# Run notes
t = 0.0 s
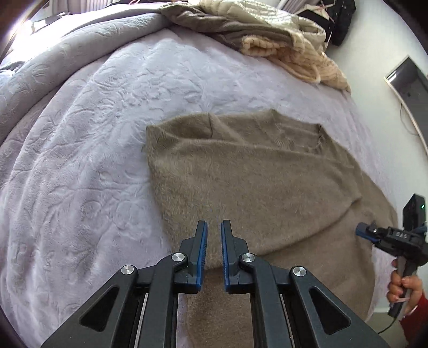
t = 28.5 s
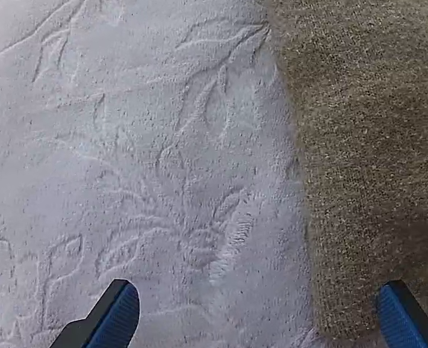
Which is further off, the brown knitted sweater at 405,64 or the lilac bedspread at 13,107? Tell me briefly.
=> The lilac bedspread, I'd say.
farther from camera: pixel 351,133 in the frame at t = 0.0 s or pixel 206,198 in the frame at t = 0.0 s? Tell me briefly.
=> Looks like pixel 351,133 in the frame at t = 0.0 s.
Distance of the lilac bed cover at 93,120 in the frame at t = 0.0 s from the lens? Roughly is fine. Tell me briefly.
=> Maybe 16cm.
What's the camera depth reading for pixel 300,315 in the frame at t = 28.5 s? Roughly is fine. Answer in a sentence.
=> Pixel 300,315 in the frame at t = 28.5 s sits about 18cm away.
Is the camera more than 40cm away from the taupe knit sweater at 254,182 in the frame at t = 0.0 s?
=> no
